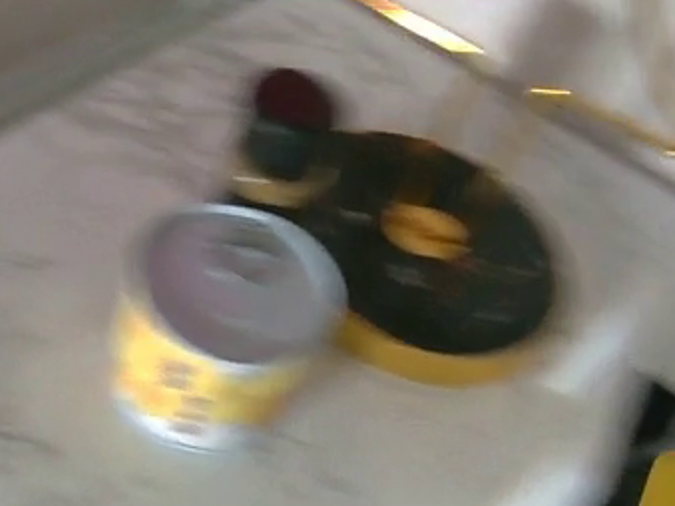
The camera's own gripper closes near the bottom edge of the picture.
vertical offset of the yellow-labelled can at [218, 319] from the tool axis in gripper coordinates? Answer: Down by 8.3 cm
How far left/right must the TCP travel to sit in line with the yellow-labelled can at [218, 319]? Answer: Left by 1.2 cm
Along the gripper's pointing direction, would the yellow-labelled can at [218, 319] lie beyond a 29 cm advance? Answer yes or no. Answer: No
